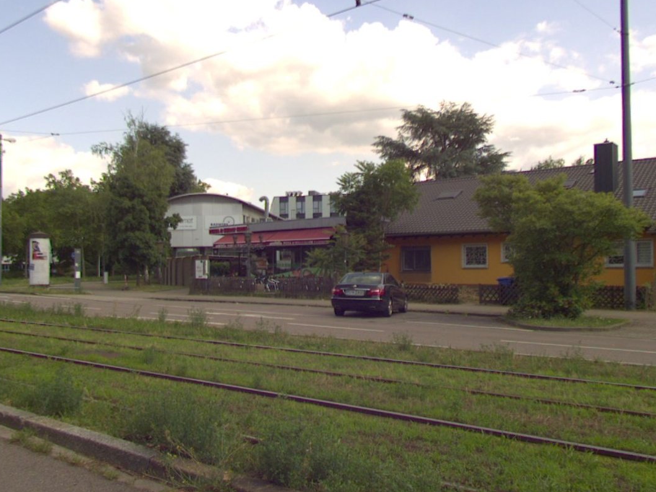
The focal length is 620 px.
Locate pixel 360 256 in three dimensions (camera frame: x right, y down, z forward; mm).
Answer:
(1641, 528, 31645)

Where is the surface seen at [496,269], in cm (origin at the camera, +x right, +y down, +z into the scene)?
(874, 118, 3281)

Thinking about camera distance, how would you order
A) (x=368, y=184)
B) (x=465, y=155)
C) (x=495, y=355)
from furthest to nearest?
(x=465, y=155)
(x=368, y=184)
(x=495, y=355)

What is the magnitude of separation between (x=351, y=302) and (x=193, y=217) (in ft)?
172

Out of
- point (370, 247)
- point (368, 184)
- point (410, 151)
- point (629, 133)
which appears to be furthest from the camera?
point (410, 151)

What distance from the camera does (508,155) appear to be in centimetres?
6577

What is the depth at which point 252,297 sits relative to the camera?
32337 mm

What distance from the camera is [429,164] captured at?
60135 mm

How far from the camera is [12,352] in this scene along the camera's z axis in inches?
410

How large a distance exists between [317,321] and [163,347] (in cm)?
765

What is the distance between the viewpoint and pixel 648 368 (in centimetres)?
863

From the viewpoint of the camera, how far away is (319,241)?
3320 centimetres

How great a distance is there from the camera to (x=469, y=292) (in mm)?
28156

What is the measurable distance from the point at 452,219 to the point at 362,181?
5.51 m

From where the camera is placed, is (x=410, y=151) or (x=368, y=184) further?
(x=410, y=151)

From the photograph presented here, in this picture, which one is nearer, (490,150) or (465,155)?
(465,155)

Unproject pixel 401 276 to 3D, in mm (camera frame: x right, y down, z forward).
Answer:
(4172, 1736, 36021)

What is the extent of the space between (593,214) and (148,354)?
41.6 feet

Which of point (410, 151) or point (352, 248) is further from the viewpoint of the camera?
point (410, 151)

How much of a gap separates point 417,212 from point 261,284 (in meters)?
10.5

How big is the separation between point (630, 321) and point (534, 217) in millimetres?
4279

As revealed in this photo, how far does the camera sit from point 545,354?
10951 millimetres

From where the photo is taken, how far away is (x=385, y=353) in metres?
10.3
